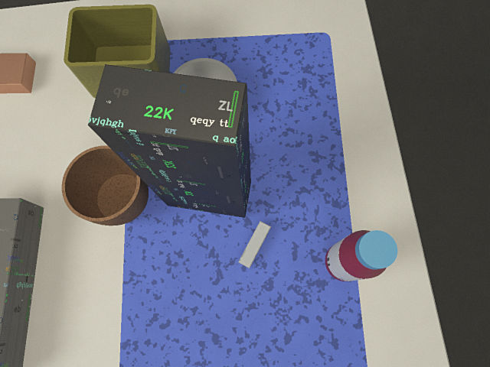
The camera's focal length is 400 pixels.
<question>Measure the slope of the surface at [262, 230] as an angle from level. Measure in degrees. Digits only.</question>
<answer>1</answer>
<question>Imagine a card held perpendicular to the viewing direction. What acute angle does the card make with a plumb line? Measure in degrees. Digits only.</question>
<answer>75</answer>
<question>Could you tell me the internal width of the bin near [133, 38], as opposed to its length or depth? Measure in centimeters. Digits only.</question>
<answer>6.6</answer>
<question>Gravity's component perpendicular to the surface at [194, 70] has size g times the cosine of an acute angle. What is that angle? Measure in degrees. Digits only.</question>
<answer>57</answer>
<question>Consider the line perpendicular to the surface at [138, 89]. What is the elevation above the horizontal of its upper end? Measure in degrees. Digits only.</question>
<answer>90</answer>
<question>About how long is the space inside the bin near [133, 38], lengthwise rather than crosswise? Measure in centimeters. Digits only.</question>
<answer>8.9</answer>
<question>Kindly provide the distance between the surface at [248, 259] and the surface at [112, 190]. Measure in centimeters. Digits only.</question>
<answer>17.5</answer>
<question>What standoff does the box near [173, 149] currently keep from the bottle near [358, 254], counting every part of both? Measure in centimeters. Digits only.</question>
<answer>9.7</answer>
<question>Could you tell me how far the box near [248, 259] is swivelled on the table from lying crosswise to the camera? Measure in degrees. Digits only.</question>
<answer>62</answer>
